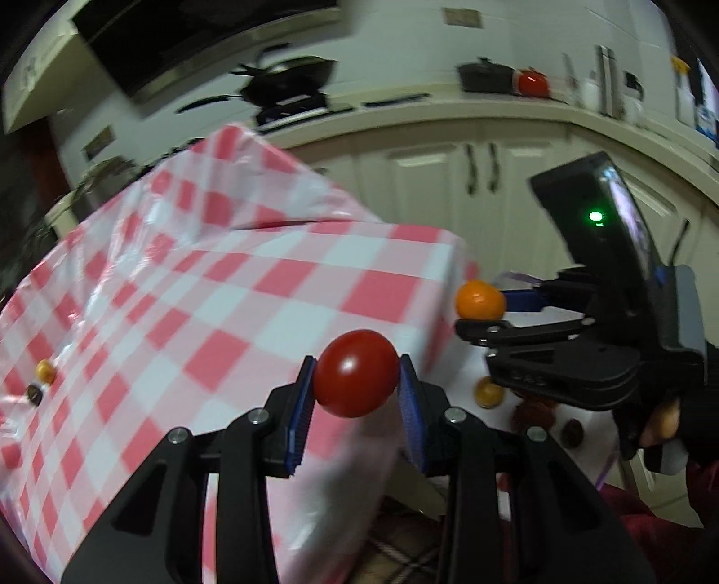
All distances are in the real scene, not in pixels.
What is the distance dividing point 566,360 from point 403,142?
0.553 meters

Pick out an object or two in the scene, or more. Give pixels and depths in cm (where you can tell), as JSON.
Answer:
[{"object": "red tomato", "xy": [355, 373], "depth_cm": 10.7}, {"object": "red pot", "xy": [532, 83]}, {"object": "black pot", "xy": [485, 76], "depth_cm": 66.0}, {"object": "red-and-white checked cloth", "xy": [215, 287], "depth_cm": 29.9}]

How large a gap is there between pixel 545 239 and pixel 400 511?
814 mm

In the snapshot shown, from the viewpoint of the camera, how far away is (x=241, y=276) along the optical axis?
0.303m

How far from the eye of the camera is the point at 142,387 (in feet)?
0.657

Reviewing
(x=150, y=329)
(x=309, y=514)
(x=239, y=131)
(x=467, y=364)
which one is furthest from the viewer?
(x=467, y=364)

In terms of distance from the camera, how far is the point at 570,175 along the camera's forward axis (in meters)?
0.062

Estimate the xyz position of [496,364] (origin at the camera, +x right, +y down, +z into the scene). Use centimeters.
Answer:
(6.3, 3.1, 11.1)

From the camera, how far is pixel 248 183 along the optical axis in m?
0.359

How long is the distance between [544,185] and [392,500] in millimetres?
314

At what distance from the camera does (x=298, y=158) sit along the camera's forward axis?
51.6 cm

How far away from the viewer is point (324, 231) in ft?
1.103

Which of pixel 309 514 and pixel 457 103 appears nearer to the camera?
pixel 309 514

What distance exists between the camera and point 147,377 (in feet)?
0.687

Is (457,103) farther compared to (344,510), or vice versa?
(457,103)

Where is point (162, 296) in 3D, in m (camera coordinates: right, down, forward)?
(-0.274, 0.002, 0.317)

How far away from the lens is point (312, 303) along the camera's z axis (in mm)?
241

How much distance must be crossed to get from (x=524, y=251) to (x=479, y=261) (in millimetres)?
157
